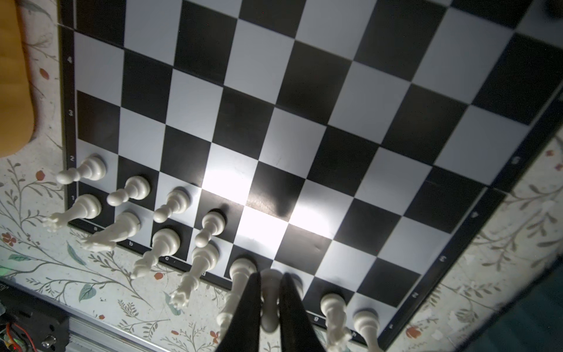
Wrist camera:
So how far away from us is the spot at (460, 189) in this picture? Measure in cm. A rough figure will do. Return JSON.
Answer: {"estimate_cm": 11}
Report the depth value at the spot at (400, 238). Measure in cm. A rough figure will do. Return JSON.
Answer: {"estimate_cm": 13}
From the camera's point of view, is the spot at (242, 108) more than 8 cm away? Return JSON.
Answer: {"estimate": true}
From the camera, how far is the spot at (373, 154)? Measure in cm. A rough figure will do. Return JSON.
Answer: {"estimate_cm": 11}
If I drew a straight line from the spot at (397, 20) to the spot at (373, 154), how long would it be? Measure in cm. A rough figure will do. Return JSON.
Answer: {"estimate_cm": 6}
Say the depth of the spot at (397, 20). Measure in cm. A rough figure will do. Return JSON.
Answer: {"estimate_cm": 9}
